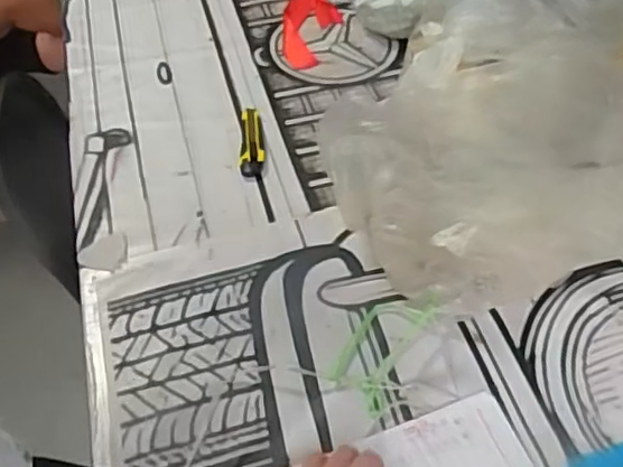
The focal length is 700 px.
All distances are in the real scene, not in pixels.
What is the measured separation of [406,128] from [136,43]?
1.938ft

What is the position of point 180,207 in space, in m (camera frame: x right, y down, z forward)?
(-0.194, -0.041, 1.052)

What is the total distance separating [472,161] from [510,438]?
39.0cm

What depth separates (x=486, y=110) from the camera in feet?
3.356

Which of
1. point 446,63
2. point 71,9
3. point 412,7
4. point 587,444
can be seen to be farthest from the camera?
point 71,9

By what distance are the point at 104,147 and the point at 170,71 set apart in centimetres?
20.9

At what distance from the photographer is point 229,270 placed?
960 millimetres

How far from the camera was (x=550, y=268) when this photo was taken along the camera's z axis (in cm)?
90.8

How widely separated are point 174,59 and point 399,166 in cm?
56.4

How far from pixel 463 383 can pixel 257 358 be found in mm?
248

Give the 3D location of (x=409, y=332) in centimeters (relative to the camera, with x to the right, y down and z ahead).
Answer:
(12.3, 12.1, 89.0)

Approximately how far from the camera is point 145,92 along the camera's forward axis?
1.235 meters

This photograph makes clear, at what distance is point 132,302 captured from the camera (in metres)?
0.935

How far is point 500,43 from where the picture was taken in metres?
1.044

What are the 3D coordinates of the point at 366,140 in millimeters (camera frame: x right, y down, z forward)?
(73, -124, 919)

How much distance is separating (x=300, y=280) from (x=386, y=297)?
0.118m

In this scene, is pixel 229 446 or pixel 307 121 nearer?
pixel 229 446

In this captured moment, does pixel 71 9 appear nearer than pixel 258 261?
No

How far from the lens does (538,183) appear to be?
965 mm

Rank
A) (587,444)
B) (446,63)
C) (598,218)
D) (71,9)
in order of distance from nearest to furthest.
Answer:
1. (587,444)
2. (598,218)
3. (446,63)
4. (71,9)

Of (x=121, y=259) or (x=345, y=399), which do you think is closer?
(x=345, y=399)

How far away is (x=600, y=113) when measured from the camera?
0.926 m

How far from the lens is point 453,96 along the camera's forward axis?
3.417ft
